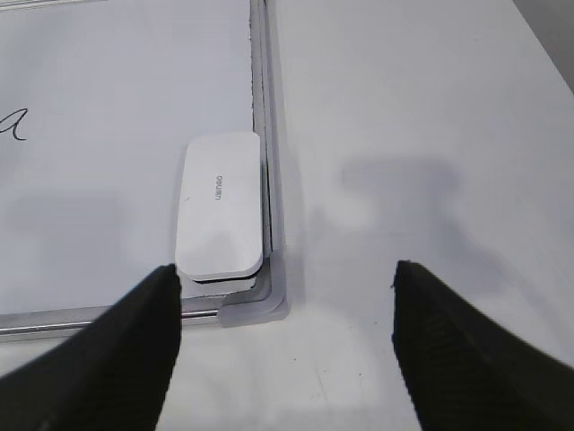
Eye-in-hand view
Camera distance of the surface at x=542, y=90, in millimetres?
Approximately 423 millimetres.
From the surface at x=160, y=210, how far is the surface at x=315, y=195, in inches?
5.1 inches or so.
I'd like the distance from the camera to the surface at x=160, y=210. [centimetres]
It's about 36.8 centimetres away.
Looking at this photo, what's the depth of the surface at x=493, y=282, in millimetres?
Close to 318 millimetres.
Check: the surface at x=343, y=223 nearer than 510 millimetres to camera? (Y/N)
Y.
